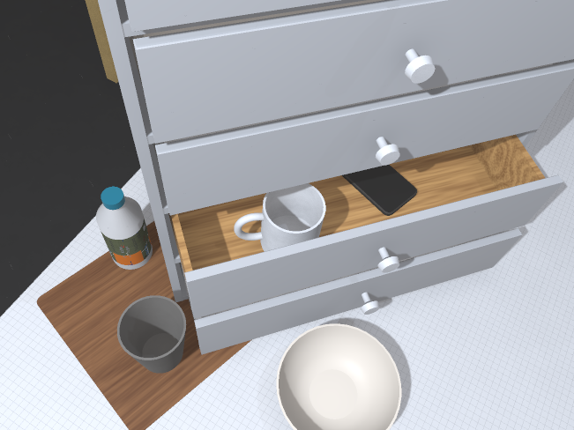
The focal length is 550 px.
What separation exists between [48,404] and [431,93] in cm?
64.8

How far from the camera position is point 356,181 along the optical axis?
2.645 feet

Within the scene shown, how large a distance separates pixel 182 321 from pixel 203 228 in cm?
12.7

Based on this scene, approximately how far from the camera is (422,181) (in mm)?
826

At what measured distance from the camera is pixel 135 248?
0.82m

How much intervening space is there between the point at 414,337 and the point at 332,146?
390 mm

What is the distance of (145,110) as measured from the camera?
20.77 inches

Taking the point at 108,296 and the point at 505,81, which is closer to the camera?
the point at 505,81

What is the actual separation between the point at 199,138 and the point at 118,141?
5.291ft

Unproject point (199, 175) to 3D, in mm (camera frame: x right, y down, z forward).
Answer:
(-91, -41, 570)

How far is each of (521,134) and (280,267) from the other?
0.40 m

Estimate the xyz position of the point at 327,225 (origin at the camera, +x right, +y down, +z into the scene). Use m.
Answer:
(0.057, 0.014, 0.773)

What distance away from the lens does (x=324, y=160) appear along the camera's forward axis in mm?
623

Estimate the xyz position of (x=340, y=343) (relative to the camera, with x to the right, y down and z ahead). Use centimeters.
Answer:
(7.9, 19.0, 80.6)

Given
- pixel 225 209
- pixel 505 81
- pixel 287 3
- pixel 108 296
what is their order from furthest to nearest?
pixel 108 296, pixel 225 209, pixel 505 81, pixel 287 3

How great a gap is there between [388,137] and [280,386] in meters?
0.37

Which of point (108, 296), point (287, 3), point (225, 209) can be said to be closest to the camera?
point (287, 3)

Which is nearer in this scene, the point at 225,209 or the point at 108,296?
the point at 225,209

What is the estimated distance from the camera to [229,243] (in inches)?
29.38

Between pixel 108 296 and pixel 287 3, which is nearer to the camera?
pixel 287 3

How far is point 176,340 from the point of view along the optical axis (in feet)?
2.67

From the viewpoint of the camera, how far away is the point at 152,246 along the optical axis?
2.937 feet

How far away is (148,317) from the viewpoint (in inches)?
30.37
